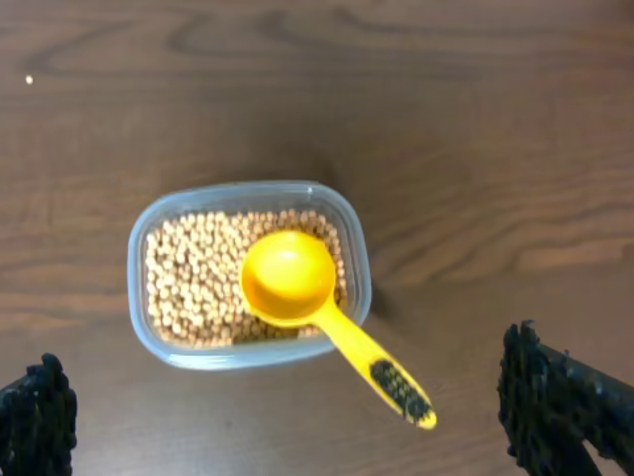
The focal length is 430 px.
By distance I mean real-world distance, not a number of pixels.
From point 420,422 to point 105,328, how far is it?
9.50 inches

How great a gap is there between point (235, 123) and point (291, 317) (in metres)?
0.201

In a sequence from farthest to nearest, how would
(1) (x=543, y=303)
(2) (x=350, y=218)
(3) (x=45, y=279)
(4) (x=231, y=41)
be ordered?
(4) (x=231, y=41)
(1) (x=543, y=303)
(3) (x=45, y=279)
(2) (x=350, y=218)

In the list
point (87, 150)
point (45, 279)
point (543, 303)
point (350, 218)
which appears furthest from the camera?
point (543, 303)

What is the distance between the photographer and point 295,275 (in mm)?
295

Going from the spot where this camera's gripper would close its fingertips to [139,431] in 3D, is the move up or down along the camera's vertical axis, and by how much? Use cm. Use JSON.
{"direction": "down", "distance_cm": 11.2}

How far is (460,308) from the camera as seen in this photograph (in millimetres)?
376

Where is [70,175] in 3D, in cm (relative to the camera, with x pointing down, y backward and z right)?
(-5.5, -35.3, -21.5)

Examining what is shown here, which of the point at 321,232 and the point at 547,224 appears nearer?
the point at 321,232

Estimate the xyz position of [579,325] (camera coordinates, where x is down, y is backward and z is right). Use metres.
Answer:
(0.075, -0.388, 0.221)

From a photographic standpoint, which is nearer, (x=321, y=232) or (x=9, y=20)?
(x=321, y=232)

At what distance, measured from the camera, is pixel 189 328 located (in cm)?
28.2

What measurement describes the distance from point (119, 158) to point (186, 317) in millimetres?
173

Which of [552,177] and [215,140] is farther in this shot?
[552,177]

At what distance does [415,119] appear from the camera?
0.421 metres

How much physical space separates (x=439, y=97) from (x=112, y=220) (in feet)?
1.075

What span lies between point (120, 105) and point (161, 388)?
253 mm

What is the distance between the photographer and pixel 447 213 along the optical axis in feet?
1.308

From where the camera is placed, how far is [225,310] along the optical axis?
0.296 m

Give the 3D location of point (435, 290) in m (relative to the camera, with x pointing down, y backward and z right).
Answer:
(0.044, -0.377, 0.099)

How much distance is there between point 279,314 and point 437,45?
33.1 cm

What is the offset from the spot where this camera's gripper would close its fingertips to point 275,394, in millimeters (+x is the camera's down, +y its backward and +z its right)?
(88, -240, -23)

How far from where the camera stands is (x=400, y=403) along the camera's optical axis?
26.2 centimetres

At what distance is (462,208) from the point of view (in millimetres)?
402

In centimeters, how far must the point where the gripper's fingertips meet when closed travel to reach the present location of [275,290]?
20.0

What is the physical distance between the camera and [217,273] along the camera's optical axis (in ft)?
0.988

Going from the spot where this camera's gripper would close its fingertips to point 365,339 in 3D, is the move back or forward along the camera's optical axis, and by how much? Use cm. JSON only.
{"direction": "forward", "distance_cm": 18.2}
